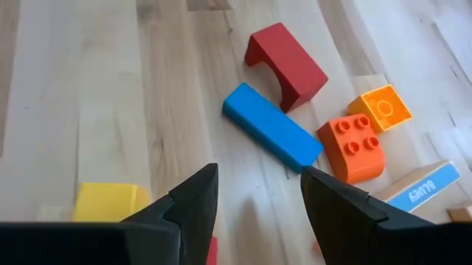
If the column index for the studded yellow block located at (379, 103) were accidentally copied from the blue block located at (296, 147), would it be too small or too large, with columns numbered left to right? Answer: too small
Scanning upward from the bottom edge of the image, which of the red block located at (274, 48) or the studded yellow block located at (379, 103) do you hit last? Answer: the red block
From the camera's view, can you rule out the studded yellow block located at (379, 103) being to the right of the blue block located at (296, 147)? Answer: no
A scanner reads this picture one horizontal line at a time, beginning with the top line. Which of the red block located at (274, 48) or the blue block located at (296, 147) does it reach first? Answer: the red block
